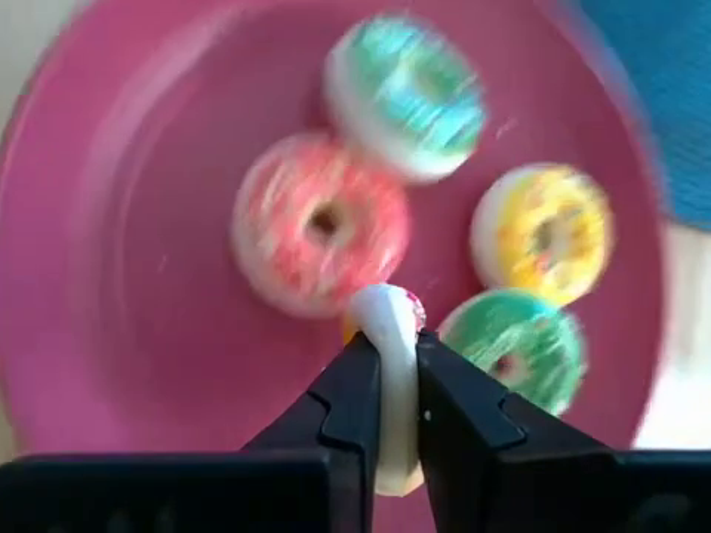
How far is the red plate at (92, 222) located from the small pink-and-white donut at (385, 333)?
8 centimetres

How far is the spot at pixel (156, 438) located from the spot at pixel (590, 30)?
22 centimetres

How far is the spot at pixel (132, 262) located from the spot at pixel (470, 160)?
11 centimetres

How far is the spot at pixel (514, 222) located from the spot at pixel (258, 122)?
8 centimetres

